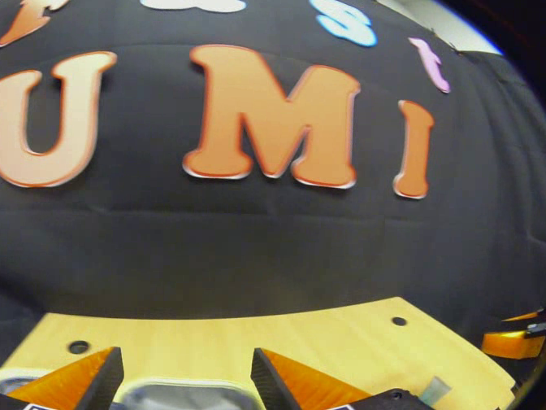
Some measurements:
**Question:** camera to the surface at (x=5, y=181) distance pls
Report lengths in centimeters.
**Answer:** 31.8

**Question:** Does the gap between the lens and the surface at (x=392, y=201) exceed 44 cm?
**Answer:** yes

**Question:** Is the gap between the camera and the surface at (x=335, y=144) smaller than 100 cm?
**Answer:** yes

